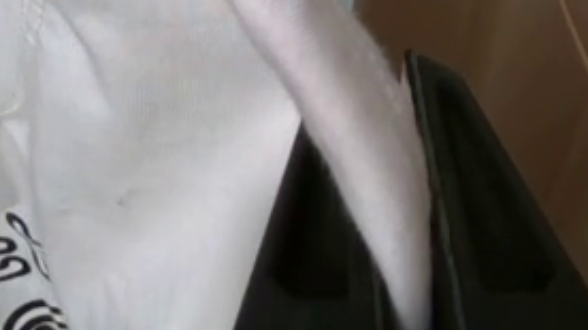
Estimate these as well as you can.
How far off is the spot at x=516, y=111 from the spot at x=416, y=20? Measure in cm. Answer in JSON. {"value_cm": 15.3}
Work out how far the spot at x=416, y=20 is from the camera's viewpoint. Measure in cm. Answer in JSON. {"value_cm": 75.8}
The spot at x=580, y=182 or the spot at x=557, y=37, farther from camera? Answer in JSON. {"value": "spot at x=580, y=182"}
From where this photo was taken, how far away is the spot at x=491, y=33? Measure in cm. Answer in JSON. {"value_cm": 65.9}
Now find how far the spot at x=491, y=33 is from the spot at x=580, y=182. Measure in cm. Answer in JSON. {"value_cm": 21.0}
